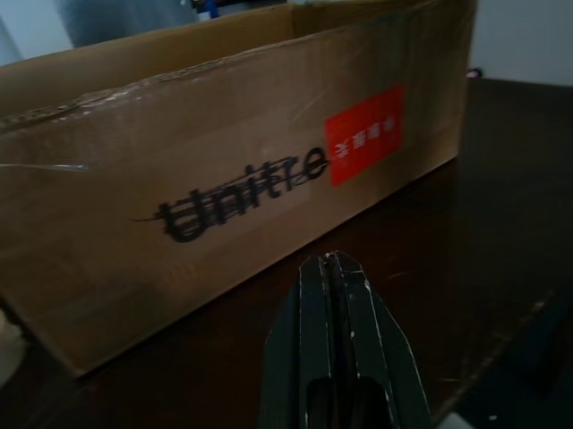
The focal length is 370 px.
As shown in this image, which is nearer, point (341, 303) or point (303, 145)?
point (341, 303)

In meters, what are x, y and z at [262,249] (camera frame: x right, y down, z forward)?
(-0.027, 0.033, 0.307)

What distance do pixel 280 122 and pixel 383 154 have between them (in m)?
0.129

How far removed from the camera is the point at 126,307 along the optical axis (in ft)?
0.832

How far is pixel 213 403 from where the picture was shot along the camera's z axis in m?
0.229

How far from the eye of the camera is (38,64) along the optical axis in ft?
1.250

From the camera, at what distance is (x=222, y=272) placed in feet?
0.953

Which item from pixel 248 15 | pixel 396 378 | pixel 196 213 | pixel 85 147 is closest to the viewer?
pixel 396 378

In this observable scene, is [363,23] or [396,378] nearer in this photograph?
[396,378]

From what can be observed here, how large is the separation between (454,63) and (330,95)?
6.22 inches

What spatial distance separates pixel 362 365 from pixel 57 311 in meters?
0.232

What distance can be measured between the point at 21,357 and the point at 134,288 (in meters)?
0.123

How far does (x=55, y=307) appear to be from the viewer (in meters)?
0.224

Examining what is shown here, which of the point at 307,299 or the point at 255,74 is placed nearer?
the point at 307,299

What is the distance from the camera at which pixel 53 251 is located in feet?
0.691

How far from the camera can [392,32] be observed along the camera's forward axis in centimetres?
29.2

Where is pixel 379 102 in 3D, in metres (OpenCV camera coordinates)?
(0.074, -0.095, 0.317)

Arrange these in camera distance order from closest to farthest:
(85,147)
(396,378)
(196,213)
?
(396,378)
(85,147)
(196,213)

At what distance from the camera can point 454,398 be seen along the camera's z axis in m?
0.212

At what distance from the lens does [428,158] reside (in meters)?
0.402

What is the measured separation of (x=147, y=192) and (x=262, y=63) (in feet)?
0.371

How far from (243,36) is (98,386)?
448 mm

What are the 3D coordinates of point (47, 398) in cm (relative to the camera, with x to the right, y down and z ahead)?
(-17.5, 13.3, 25.0)
